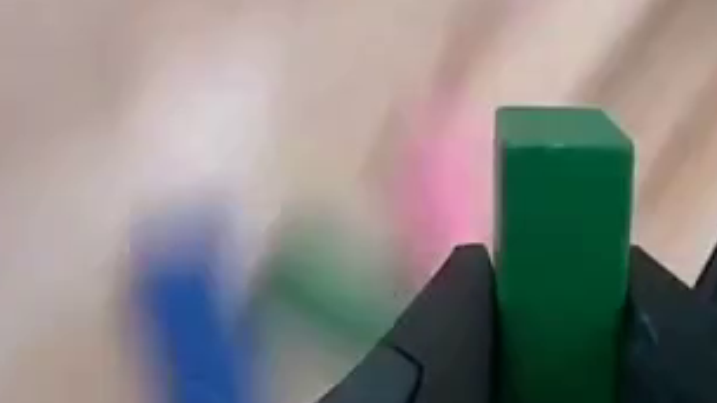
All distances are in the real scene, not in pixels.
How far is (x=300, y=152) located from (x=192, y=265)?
5.2cm

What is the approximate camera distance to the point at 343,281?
26.4cm

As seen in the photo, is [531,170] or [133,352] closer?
[531,170]

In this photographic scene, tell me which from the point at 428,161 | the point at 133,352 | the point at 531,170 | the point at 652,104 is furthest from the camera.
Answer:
the point at 652,104

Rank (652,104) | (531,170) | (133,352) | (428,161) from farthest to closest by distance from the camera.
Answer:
(652,104)
(428,161)
(133,352)
(531,170)

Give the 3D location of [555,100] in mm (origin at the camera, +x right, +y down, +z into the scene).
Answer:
(82, -42, 311)

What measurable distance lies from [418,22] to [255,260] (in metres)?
0.11

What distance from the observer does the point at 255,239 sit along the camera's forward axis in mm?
256

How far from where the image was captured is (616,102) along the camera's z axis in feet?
1.06

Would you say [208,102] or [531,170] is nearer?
[531,170]

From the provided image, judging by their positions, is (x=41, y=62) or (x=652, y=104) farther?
(x=652, y=104)

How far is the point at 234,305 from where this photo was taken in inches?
9.83

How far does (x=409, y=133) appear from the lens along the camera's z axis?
27.8 centimetres

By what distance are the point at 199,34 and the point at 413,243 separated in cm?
10.1

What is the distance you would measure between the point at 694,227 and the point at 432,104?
138 millimetres

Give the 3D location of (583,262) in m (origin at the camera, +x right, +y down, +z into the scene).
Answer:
(0.025, 0.007, 0.082)

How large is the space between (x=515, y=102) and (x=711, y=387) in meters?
0.25

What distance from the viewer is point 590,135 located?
85 millimetres

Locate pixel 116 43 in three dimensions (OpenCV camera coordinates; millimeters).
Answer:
(-75, -50, 250)

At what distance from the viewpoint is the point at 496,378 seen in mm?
85

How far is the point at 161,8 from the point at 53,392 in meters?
0.12

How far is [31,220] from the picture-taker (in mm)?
233

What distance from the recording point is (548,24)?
317 millimetres
